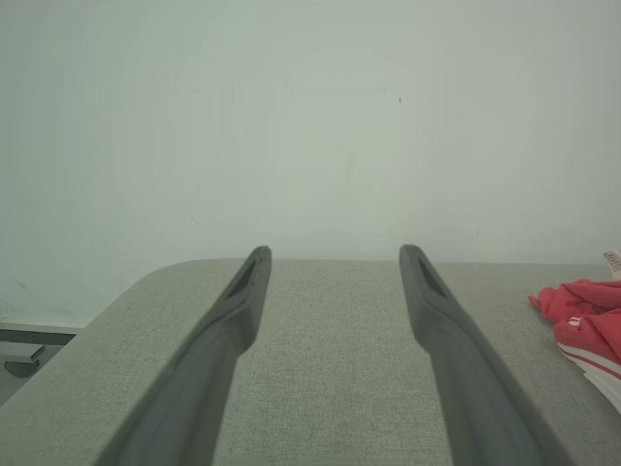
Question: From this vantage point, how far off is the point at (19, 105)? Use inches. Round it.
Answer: 25

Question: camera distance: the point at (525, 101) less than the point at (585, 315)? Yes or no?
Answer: No.

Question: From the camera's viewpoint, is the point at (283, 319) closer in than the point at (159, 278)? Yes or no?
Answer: Yes.

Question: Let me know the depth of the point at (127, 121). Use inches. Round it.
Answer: 24

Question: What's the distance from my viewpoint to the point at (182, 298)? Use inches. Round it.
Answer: 16

